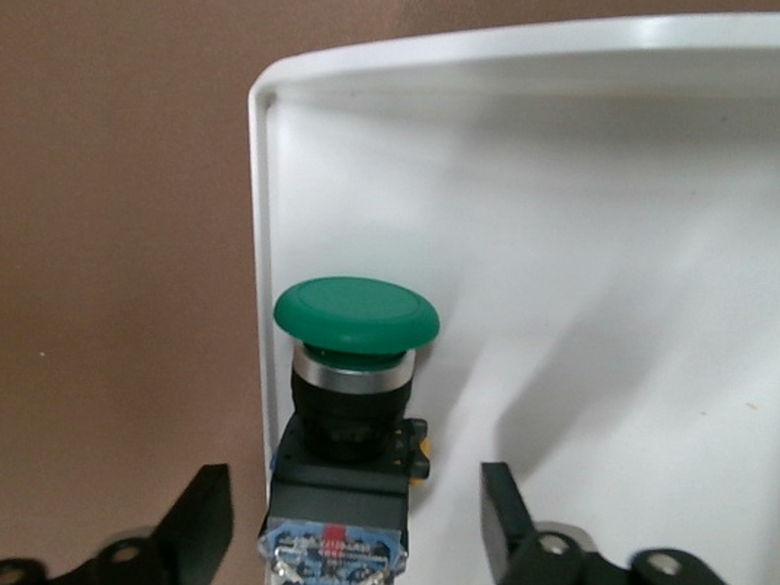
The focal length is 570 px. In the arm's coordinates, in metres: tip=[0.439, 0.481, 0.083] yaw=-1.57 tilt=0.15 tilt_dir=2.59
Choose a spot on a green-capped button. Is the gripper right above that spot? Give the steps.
Green-capped button: pixel (348, 315)
Spot straight below the gripper: (354, 485)
Gap right in the picture: about 0.003 m
Gap up in the picture: about 0.060 m
Picture right, in the arm's axes = (cos(yaw), sin(yaw)) = (cos(-1.57), sin(-1.57)) = (0.001, -1.000)
Picture up, in the arm's axes = (-sin(yaw), cos(yaw)) = (1.000, 0.001)
Move = gap right * picture right + gap up * picture up = 0.003 * (0.001, -1.000) + 0.060 * (1.000, 0.001) = (0.060, -0.003) m
New position = tip + move = (0.439, 0.481) + (0.060, -0.003) = (0.499, 0.478) m
Distance to move = sqrt(0.060^2 + (-0.003)^2) = 0.060 m
Lined up (within 0.02 m)? 0.060 >= 0.02, so no
